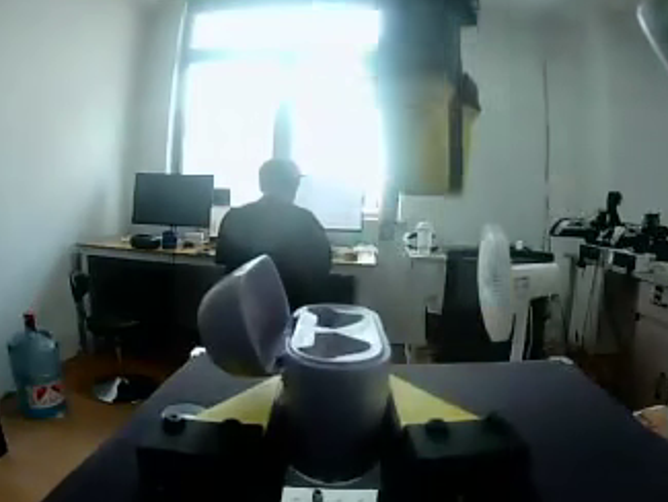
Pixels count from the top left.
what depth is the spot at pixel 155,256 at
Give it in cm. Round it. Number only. 213
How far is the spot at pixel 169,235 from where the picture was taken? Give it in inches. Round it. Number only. 89
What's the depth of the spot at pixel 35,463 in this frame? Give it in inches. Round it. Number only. 48
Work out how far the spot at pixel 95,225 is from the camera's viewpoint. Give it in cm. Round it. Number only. 250
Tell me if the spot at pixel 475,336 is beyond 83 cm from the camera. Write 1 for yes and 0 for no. 1
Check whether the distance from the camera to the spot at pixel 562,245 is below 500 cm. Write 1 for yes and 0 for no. 1
